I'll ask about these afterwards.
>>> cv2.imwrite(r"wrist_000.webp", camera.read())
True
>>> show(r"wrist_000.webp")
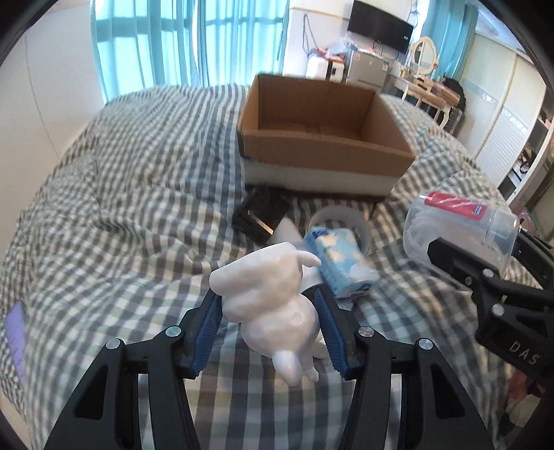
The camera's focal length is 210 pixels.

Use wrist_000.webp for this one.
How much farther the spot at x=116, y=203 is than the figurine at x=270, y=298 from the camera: 15.8 cm.
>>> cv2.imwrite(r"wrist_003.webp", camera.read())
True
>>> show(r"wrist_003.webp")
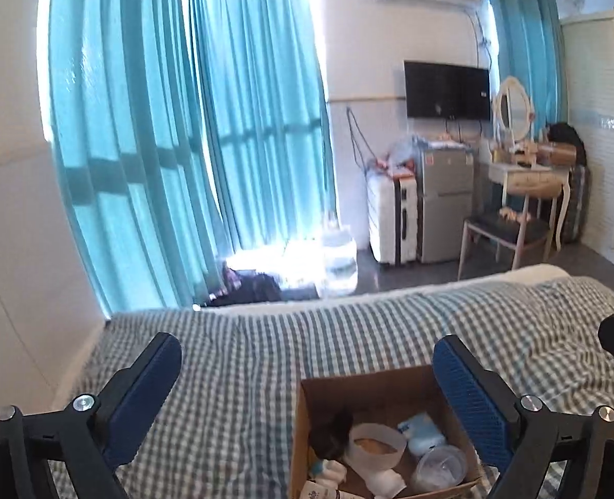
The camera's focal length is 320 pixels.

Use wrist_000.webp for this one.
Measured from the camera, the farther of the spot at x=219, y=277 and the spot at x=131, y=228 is the spot at x=131, y=228.
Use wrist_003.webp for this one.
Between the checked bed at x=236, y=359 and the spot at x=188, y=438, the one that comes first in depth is the spot at x=188, y=438.
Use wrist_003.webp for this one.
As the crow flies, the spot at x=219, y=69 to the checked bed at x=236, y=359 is 217.2 cm.
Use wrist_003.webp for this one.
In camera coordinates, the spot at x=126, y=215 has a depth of 110.5 cm.
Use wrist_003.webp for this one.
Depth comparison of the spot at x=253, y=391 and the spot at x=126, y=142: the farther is the spot at x=126, y=142.
